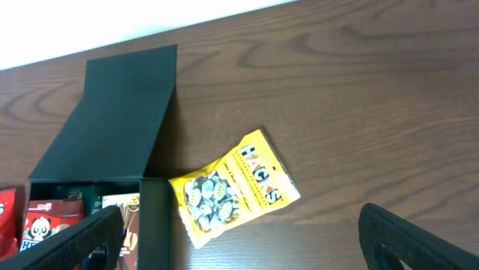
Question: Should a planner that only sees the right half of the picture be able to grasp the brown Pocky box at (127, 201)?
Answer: no

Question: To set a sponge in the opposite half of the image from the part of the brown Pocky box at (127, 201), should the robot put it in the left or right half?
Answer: right

